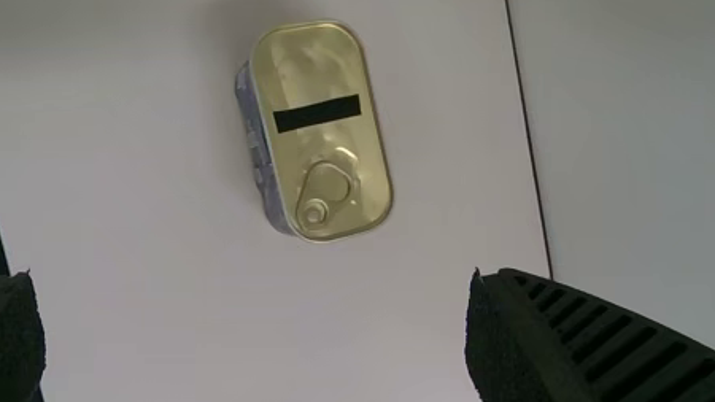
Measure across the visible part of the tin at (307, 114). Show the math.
Actual span ≈ 10.1 cm
Edges: (288, 24), (335, 238)
Apparent span = √((335 - 288)² + (238 - 24)²) = 219 px
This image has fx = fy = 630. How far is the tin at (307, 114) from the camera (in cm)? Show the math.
Depth = focal length × actual span / apparent span = 630 × 10.1 / 219 = 29.1 cm
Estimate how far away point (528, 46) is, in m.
0.368
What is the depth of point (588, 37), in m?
0.327
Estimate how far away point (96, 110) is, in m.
0.304
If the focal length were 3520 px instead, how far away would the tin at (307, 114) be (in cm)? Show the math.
Depth = focal length × actual span / apparent span = 3520 × 10.1 / 219 = 162.3 cm
